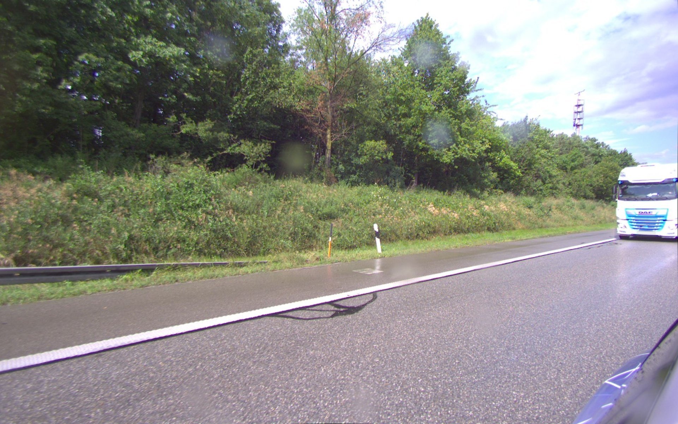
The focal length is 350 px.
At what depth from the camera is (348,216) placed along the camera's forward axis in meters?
15.9

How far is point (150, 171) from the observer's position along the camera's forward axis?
1298cm

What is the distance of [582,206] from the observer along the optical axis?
4230 centimetres

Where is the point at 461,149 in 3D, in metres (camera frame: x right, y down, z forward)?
(9.03, -4.01, 24.91)

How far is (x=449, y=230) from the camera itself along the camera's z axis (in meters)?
19.4

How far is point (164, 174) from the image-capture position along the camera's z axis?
1215 cm

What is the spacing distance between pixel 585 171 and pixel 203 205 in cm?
5937

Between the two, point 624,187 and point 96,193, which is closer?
point 96,193

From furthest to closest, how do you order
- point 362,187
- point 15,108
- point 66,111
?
1. point 362,187
2. point 66,111
3. point 15,108

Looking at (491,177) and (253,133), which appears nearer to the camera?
(253,133)

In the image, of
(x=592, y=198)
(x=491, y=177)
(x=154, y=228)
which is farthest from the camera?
(x=592, y=198)

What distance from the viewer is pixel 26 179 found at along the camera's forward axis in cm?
961

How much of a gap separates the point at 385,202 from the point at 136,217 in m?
12.0

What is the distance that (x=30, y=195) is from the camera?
890 centimetres

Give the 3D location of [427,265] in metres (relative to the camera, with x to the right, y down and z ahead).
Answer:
(2.44, 1.45, 9.22)

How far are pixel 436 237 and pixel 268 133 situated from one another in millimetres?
11330

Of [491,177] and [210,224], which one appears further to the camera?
[491,177]

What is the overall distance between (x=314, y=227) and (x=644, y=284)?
33.0 ft

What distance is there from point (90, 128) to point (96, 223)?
864 cm

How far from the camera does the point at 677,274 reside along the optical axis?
8.29m

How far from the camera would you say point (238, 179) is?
14.6 meters

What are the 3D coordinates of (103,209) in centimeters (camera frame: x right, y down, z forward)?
(-666, 5, 1013)

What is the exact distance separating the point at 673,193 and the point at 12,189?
26282 mm
